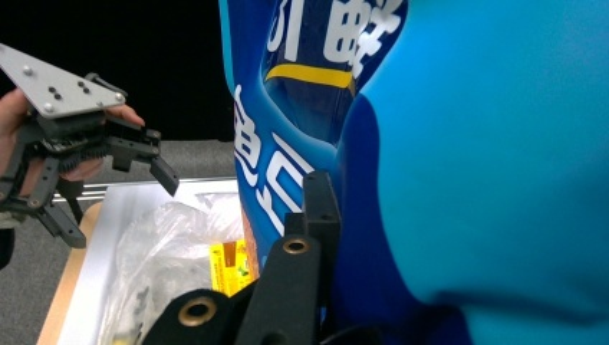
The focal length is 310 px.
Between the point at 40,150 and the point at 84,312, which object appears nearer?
the point at 40,150

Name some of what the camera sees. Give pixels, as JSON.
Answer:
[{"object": "pouch", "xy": [467, 144]}]

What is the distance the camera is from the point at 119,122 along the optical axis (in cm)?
31.4

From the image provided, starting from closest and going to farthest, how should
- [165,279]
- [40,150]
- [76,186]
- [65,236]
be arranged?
[65,236] < [40,150] < [76,186] < [165,279]

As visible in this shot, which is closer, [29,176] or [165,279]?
[29,176]

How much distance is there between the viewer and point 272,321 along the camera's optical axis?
5.5 centimetres

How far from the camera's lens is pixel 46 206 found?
24.3 cm

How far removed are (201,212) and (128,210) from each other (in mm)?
187

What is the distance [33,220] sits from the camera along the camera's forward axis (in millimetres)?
1106

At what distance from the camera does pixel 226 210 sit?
278 millimetres

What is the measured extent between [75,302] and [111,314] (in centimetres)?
9.6

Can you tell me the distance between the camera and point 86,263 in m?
0.356

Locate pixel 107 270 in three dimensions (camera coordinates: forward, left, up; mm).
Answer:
(353, 224, -112)

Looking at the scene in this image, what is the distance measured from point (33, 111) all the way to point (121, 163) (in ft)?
0.272

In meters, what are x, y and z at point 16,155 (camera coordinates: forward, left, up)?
(0.252, 0.234, 0.014)

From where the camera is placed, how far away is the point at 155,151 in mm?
324

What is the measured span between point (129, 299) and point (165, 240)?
0.213 feet

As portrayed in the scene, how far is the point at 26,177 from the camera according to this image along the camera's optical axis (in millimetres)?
259
